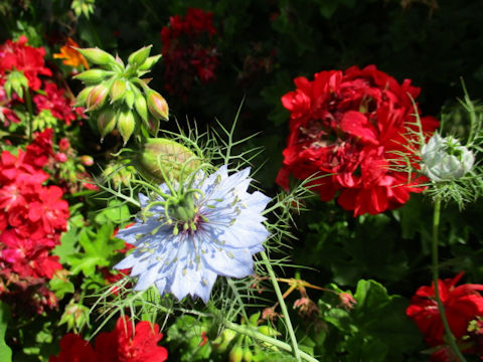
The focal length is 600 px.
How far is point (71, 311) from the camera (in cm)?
27.9
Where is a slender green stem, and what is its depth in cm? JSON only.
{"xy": [29, 113], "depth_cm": 34.6}
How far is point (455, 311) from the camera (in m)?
0.232
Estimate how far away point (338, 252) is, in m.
0.288
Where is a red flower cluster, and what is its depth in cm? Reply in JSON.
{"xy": [353, 138], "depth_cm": 24.5}
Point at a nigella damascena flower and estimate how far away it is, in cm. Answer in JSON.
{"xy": [197, 234], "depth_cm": 19.8}
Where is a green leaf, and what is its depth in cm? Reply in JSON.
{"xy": [383, 317], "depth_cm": 26.1}
